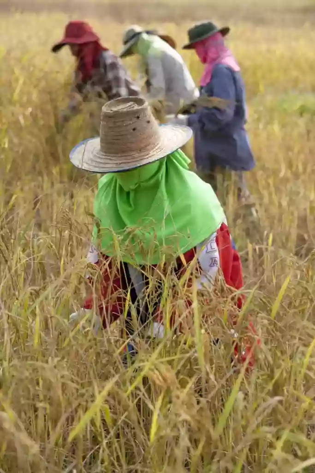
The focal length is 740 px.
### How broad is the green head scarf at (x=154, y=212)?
roughly 0.40 m

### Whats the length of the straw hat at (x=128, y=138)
roughly 0.39 m

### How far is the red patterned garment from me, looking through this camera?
roughly 2.26 m

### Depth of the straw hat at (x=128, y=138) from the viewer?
roughly 2.31 m

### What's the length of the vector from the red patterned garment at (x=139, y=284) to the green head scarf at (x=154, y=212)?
roughly 0.26 m

